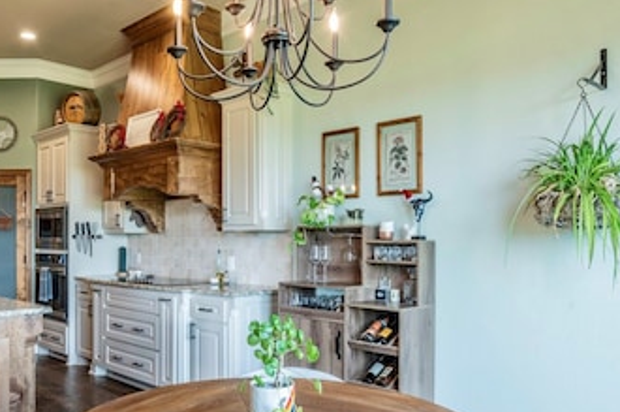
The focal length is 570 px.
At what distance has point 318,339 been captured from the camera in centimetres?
369

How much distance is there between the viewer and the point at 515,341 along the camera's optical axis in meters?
3.27

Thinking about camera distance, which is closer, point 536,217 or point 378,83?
point 536,217

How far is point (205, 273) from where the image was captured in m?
5.18

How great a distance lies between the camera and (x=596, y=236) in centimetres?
304

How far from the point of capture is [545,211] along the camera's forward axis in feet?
9.70

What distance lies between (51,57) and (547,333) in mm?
5430

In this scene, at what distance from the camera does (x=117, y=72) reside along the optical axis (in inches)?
243

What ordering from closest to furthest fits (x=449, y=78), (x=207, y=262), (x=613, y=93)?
(x=613, y=93), (x=449, y=78), (x=207, y=262)

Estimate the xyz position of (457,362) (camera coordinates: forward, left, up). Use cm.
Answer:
(346, -87, -95)

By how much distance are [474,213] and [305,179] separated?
1345 mm

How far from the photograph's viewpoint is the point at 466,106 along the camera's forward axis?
11.6 feet

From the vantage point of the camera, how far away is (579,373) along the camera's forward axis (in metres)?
3.06

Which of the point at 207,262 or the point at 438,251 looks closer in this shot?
the point at 438,251

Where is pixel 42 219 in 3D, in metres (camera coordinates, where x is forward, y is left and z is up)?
(5.91, 2.95, -0.15)

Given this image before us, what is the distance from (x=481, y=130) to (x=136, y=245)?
3919mm

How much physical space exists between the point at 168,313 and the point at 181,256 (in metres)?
1.15

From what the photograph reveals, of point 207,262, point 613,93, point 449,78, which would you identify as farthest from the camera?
point 207,262

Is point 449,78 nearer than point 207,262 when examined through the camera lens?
Yes

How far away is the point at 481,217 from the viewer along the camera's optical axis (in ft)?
11.2

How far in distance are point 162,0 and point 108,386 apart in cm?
330

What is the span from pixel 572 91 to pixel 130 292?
357 cm

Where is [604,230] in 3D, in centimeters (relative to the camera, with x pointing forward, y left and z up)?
(299, -144, -13)
